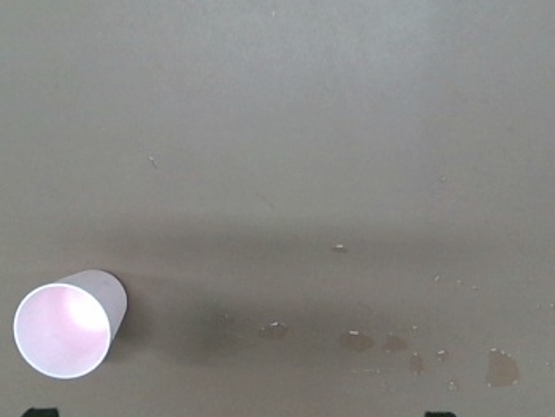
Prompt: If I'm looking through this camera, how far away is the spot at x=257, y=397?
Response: 57.1 cm

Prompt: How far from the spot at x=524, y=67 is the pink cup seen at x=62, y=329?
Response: 45.2 cm

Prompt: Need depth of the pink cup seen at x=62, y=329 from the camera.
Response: 53.2 cm

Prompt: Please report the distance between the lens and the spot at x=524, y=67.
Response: 51.2 cm

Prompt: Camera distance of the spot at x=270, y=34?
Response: 51.5 cm

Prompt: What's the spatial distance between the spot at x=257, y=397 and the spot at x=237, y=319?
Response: 7.7 cm

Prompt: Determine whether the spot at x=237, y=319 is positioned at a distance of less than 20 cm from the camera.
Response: no

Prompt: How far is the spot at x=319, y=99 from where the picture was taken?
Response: 52.2 cm

